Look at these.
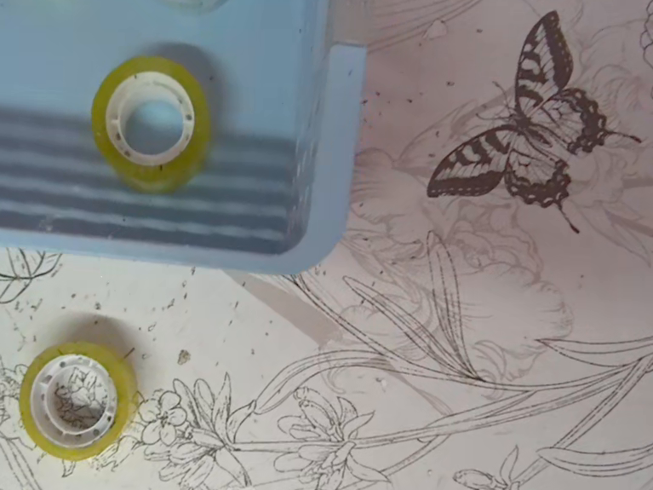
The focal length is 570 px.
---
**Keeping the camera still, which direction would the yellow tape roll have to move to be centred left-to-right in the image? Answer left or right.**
Right

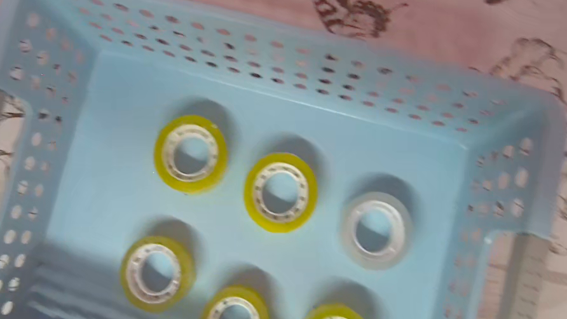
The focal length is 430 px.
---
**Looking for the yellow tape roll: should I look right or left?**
Left

